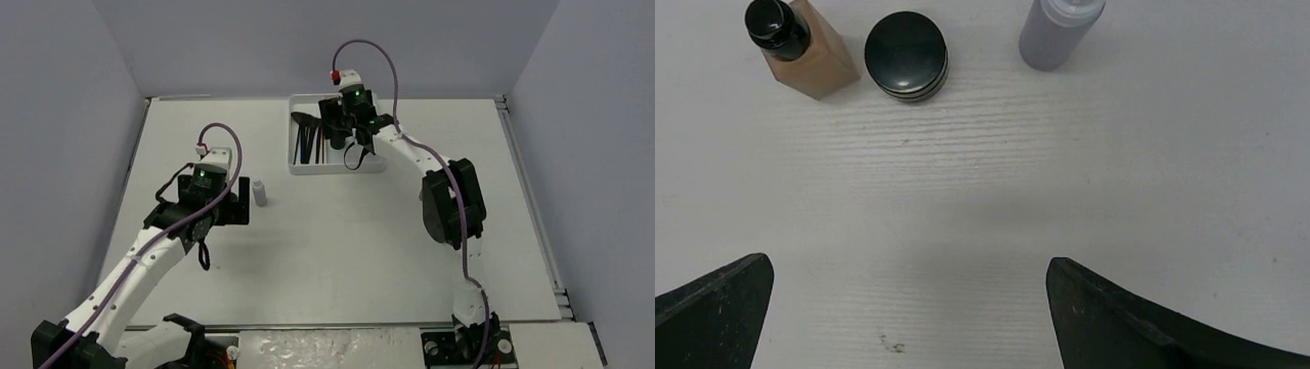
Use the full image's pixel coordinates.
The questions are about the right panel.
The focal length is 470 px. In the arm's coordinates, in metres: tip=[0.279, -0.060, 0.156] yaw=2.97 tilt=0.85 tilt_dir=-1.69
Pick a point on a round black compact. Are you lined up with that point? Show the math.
Round black compact: at (906, 56)
Going straight down, the gripper lands at: (931, 233)
Error right in the image ≈ -0.012 m
Error up in the image ≈ 0.096 m
Image right, in the arm's axes = (cos(yaw), sin(yaw)) = (cos(2.97), sin(2.97)) = (-0.985, 0.171)
Image up, in the arm's axes = (-sin(yaw), cos(yaw)) = (-0.171, -0.985)
Move = error right × image right + error up × image up = -0.012 × (-0.985, 0.171) + 0.096 × (-0.171, -0.985) = (-0.005, -0.097) m
Goal = tip + move = (0.279, -0.060) + (-0.005, -0.097) = (0.274, -0.157) m
Length of the move = √((-0.005)² + (-0.097)²) = 0.097 m
Lined up (within 0.02 m)? 0.097 ≥ 0.02, so no
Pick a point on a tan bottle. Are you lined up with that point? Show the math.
Tan bottle: at (805, 46)
Going straight down, the gripper lands at: (931, 233)
Error right in the image ≈ -0.054 m
Error up in the image ≈ 0.091 m
Image right, in the arm's axes = (cos(yaw), sin(yaw)) = (cos(2.97), sin(2.97)) = (-0.985, 0.171)
Image up, in the arm's axes = (-sin(yaw), cos(yaw)) = (-0.171, -0.985)
Move = error right × image right + error up × image up = -0.054 × (-0.985, 0.171) + 0.091 × (-0.171, -0.985) = (0.038, -0.099) m
Goal = tip + move = (0.279, -0.060) + (0.038, -0.099) = (0.317, -0.159) m
Length of the move = √(0.038² + (-0.099)²) = 0.106 m
Lined up (within 0.02 m)? 0.106 ≥ 0.02, so no
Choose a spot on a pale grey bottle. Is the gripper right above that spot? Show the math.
Pale grey bottle: at (1066, 12)
Going straight down, the gripper lands at: (931, 233)
Error right in the image ≈ 0.061 m
Error up in the image ≈ 0.099 m
Image right, in the arm's axes = (cos(yaw), sin(yaw)) = (cos(2.97), sin(2.97)) = (-0.985, 0.171)
Image up, in the arm's axes = (-sin(yaw), cos(yaw)) = (-0.171, -0.985)
Move = error right × image right + error up × image up = 0.061 × (-0.985, 0.171) + 0.099 × (-0.171, -0.985) = (-0.077, -0.087) m
Goal = tip + move = (0.279, -0.060) + (-0.077, -0.087) = (0.202, -0.147) m
Length of the move = √((-0.077)² + (-0.087)²) = 0.116 m
Lined up (within 0.02 m)? 0.116 ≥ 0.02, so no
